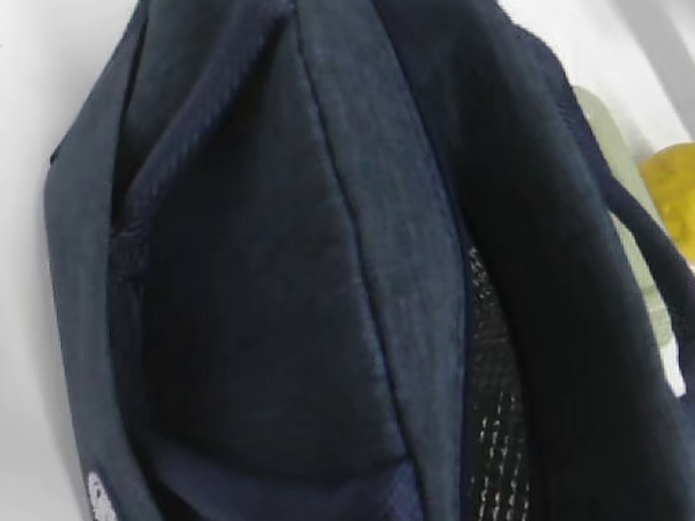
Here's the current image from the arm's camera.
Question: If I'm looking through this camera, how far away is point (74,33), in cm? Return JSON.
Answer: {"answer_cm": 34.5}

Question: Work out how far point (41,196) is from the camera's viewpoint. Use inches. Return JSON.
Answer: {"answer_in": 12.4}

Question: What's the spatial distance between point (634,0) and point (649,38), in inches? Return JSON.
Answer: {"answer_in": 1.3}

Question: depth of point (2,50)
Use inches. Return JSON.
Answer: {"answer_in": 13.0}

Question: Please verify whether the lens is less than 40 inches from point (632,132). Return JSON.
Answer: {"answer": true}

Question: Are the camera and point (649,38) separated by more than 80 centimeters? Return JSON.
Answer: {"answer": false}

